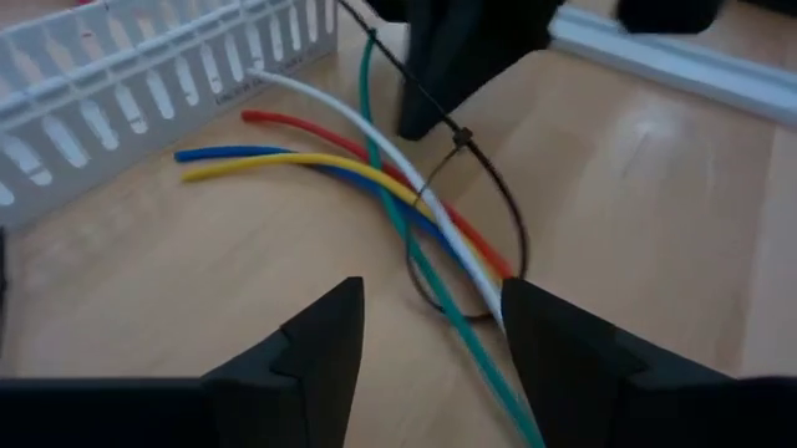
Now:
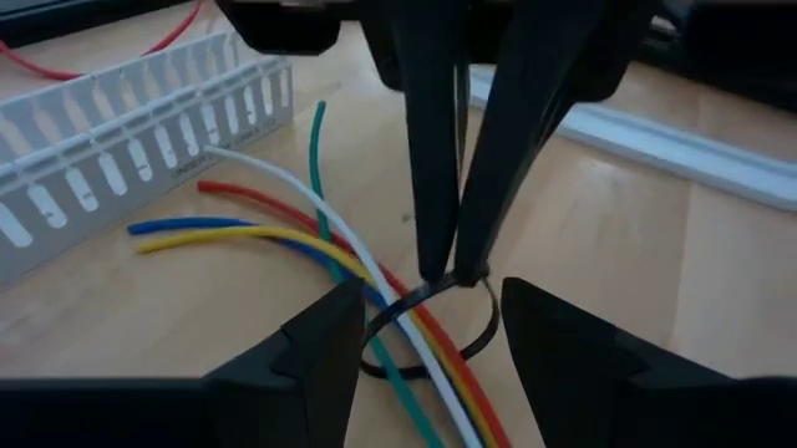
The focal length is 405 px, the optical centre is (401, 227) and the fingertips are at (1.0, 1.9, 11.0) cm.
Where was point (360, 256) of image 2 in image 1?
[412, 185]
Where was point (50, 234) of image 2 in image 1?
[103, 157]
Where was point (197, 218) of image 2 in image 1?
[243, 147]
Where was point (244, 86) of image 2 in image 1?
[289, 6]
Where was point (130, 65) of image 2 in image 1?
out of view
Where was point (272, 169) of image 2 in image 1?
[320, 96]
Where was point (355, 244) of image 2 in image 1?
[410, 172]
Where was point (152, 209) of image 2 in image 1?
[195, 138]
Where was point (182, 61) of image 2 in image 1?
out of view
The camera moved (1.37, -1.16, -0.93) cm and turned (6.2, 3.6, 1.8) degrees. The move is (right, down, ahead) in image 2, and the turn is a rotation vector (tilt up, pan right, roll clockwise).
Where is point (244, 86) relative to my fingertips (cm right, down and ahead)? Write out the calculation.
Match in image 1: (289, 6)
Lens distortion: small
With the camera's turn undone = (289, 6) rotated by (-6.2, -3.6, -1.8) degrees = (261, 60)
Parallax in y = 60 - 86 = -26 px
Pixels from centre = 60 - 227 = -167 px
Depth = (focal length * move down - pixels from centre * move ahead) / parallax = (405 * (-1.16) - (-167) * (-0.93)) / (-26) = (-469.8 - 155.31) / (-26) = -625.11 / (-26) = 24.0 cm
Right of the camera = (x - centre x) * depth / focal length = (244 - 401) * 24.0 / 405 = -9.3 cm
Down from the camera = (y - centre y) * depth / focal length = (86 - 227) * 24.0 / 405 = -8.4 cm
Offset = (right, down, depth) - fingertips = (-9.3, -8.4, 24.0) - (1.0, 1.9, 11.0) = (-10.3, -10.3, 13.0) cm
Is that point where the fingertips would close? no
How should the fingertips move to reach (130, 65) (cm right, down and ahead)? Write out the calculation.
Match in image 1: out of view, so can't triangulate
Estimated depth ~ 22.1 cm
Right of the camera ~ -15.0 cm
Down from the camera ~ -9.0 cm
Offset = (right, down, depth) - fingertips = (-15.0, -9.0, 22.1) - (1.0, 1.9, 11.0) = (-16.0, -10.9, 11.1) cm
Is that point where the fingertips would close? no
